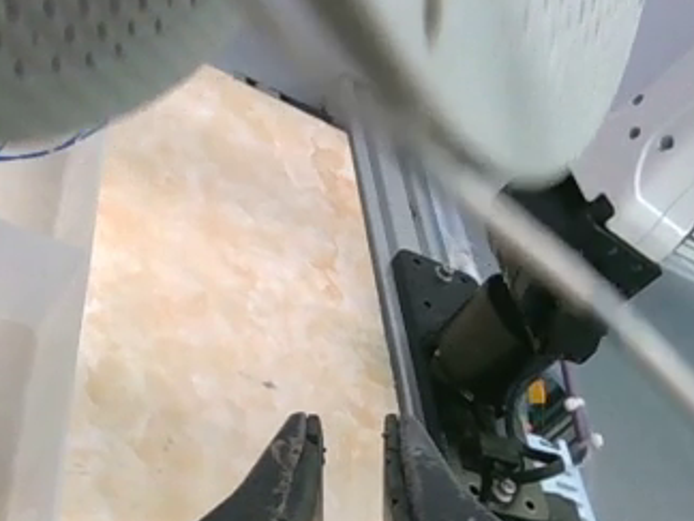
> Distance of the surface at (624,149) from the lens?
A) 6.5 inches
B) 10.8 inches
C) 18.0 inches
C
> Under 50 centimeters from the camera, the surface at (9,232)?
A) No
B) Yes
B
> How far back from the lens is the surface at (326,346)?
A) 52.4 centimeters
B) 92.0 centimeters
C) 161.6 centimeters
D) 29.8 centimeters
A
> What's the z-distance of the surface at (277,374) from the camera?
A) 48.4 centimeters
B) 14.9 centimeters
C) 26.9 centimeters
A
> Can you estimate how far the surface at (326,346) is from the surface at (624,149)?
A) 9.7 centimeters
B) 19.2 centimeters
B
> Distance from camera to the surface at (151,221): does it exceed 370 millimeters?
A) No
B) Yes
B
